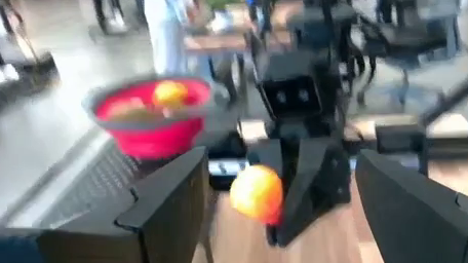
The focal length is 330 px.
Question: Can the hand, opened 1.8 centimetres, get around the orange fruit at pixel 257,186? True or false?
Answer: false

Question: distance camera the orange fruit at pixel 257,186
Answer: 18.5 centimetres or so.

